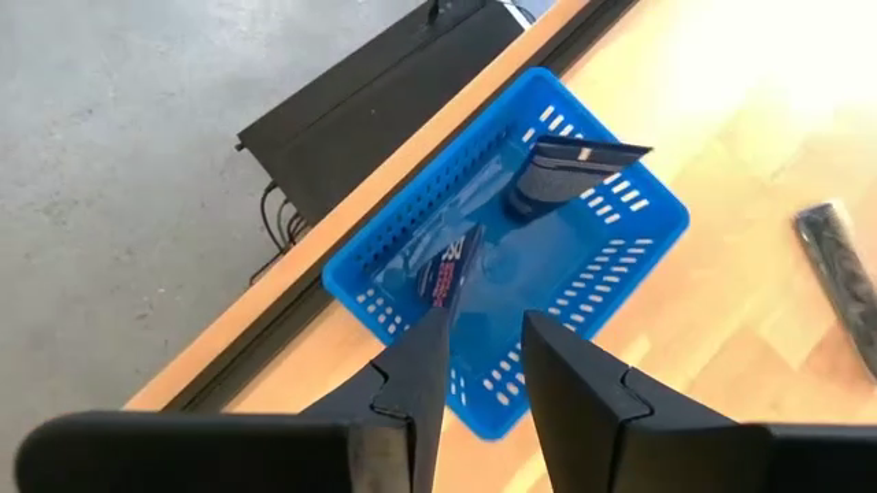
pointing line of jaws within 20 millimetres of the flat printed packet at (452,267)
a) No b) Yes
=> a)
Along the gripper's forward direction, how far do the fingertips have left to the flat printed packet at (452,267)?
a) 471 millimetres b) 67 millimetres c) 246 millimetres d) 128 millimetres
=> d)
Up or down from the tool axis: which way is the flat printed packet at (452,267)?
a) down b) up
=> a)
